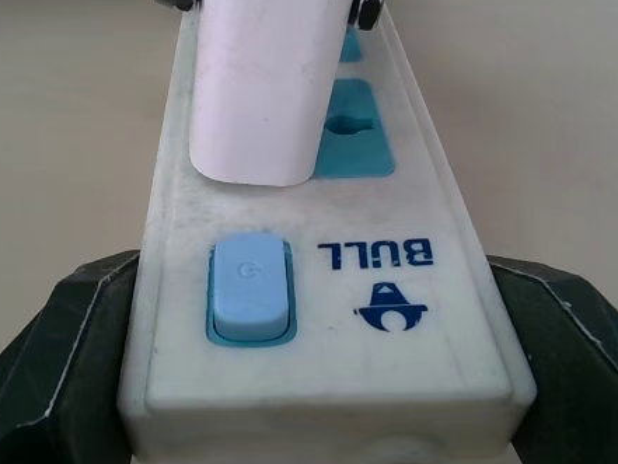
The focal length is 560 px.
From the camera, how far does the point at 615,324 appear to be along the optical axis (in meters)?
0.071

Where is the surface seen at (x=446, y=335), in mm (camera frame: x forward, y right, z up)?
(81, 19, -15)

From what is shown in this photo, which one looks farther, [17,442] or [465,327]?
[465,327]

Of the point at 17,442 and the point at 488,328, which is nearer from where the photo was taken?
the point at 17,442

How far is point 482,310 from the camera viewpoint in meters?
0.084

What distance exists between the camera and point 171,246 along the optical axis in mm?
89

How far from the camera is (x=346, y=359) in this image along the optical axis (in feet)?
0.254

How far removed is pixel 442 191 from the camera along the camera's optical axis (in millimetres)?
102

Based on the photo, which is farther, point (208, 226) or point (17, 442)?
point (208, 226)

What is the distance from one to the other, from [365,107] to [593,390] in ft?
0.233

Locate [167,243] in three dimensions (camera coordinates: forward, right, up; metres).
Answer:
(0.089, -0.023, -0.002)

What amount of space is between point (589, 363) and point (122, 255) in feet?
0.226

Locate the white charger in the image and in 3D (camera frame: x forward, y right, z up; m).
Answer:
(264, 37), at (0.080, -0.007, 0.029)

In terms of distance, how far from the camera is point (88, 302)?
2.83 inches

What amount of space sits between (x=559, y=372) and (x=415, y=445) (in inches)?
0.85

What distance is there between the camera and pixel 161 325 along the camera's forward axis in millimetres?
78

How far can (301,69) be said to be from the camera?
84 millimetres

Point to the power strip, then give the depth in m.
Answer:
(321, 289), 0.085 m
